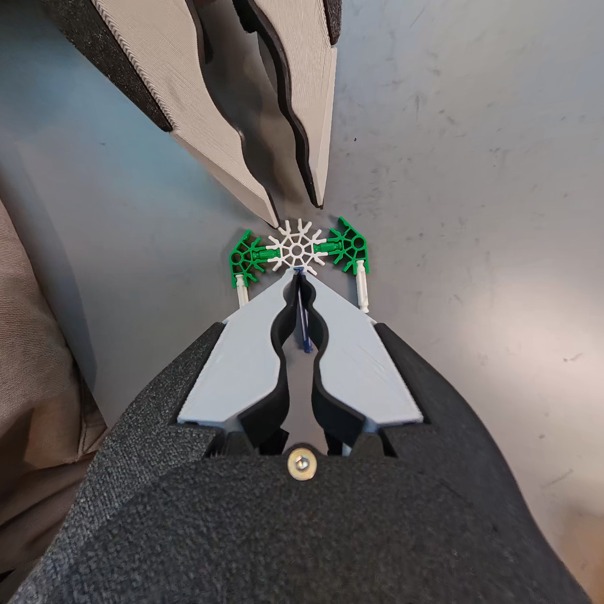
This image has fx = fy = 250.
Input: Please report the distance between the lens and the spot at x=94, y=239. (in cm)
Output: roughly 16.5 cm
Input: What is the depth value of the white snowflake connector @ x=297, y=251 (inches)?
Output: roughly 6.4 in
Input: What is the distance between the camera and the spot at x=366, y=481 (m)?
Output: roughly 0.049 m
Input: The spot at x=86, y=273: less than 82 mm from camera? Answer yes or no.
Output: no
